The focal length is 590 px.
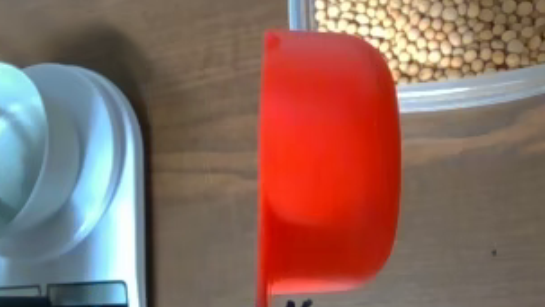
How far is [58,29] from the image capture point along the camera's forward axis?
0.473m

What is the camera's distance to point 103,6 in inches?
18.09

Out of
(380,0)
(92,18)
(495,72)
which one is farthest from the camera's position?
(92,18)

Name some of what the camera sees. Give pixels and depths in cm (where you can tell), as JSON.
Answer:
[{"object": "red scoop", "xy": [331, 162]}, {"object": "scale", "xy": [108, 243], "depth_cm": 38.7}]

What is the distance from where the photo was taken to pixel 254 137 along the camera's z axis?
38.9 centimetres

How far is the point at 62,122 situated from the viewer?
0.369 meters

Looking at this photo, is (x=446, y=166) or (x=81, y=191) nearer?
(x=446, y=166)

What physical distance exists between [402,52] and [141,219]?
20.3 cm

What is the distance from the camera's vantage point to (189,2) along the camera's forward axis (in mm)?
429

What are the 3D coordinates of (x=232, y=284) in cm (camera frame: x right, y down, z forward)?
(-2.6, 8.4, 37.4)

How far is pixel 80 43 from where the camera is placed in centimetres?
46.1

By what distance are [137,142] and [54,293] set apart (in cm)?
12.0

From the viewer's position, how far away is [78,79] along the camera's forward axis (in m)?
0.404

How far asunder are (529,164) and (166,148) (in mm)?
234

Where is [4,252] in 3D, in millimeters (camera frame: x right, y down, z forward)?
(-188, 69, 402)

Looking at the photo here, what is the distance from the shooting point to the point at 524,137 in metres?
0.328

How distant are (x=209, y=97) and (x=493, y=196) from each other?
0.195 metres

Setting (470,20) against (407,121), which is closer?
(470,20)
